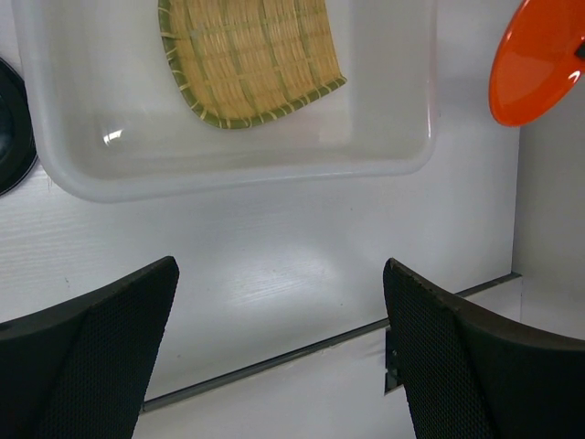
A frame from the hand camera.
the black plate seen at [16, 141] sideways distance from gripper: 9.9 inches to the left.
L/R of the tan bamboo tray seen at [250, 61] w.r.t. gripper: Left.
fingertips to the black plate seen at [16, 141] along approach axis: 7.2 inches.
the tan bamboo tray depth along approach from the jaw tips: 13.0 inches.
the orange plate seen at [537, 69] distance from viewpoint: 13.0 inches.
the orange plate seen at [537, 69] L/R of the fingertips: Right.
